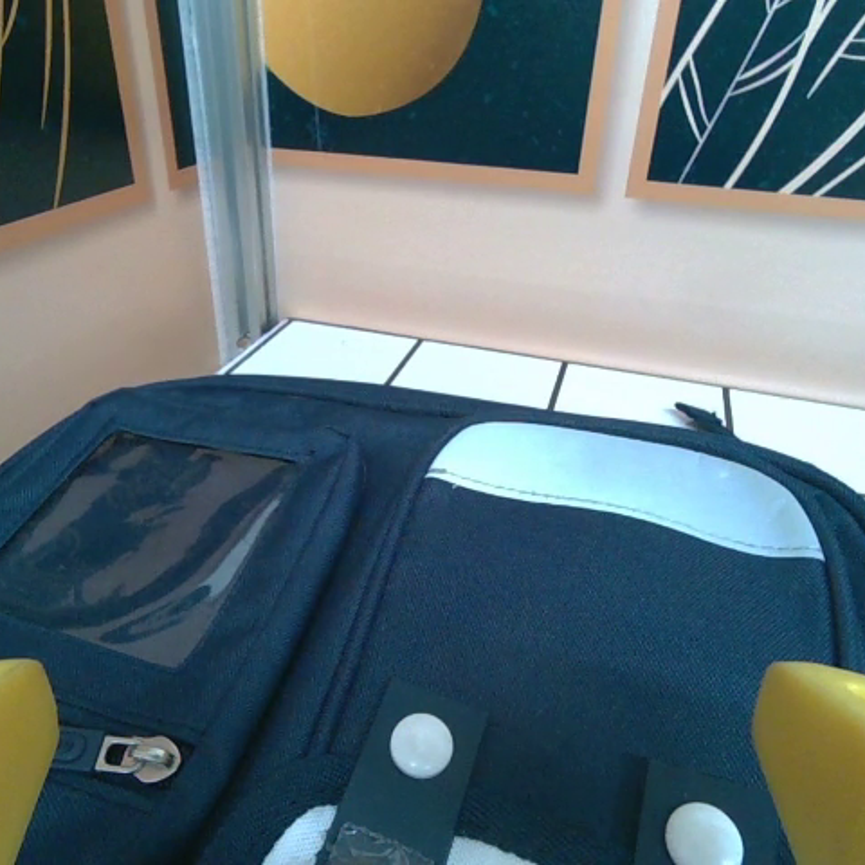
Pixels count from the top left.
**is it lined up with the bag at pixel <579, 595> within 3 centimetres or not
Return JSON.**
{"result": false}

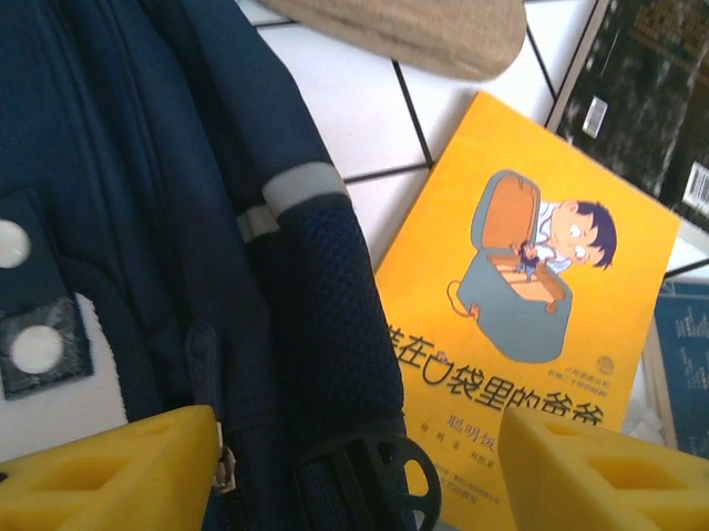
**is it lined up with the black buckle at pixel <382, 481> within 1 centimetre or not
Return JSON.**
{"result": false}

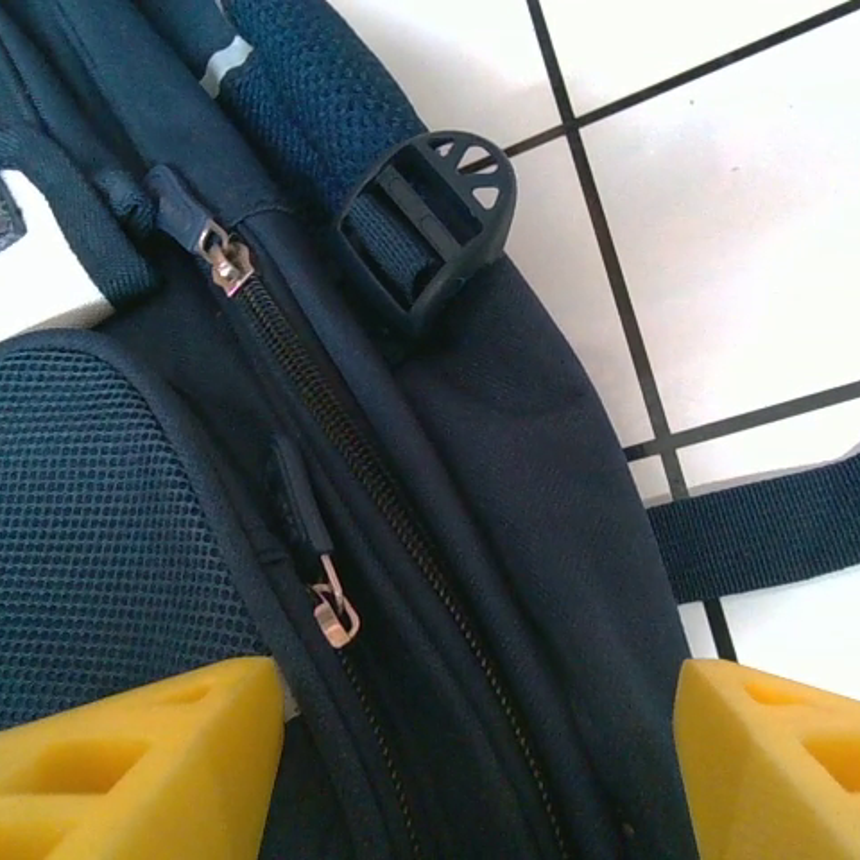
**is it lined up with the black buckle at pixel <430, 205> within 4 centimetres or not
Return JSON.**
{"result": false}

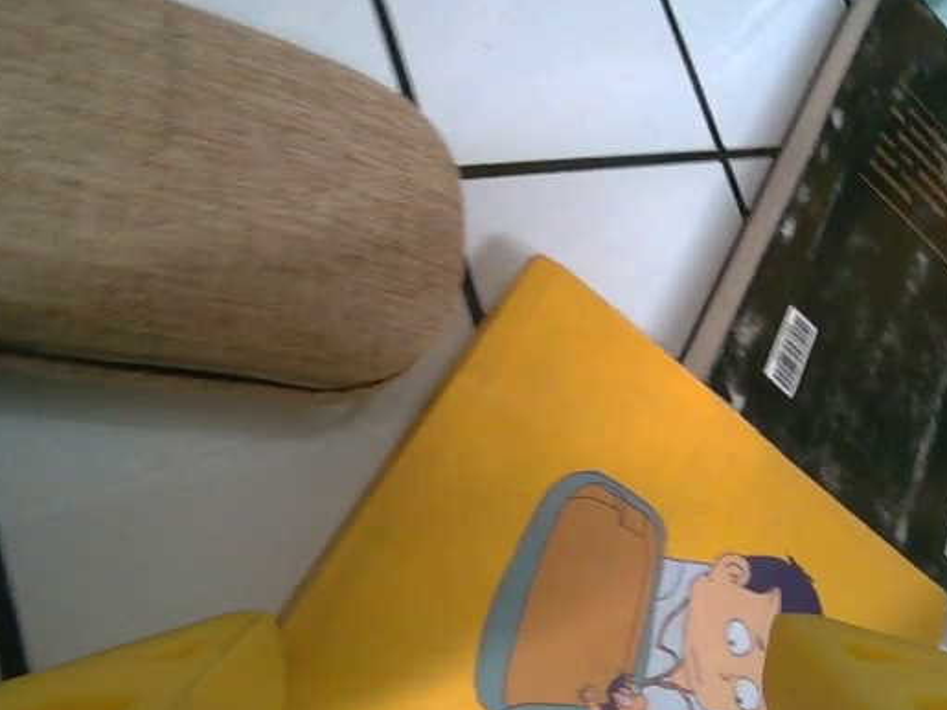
**is it lined up with the yellow book at pixel <482, 565> within 4 centimetres or not
Return JSON.**
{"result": true}

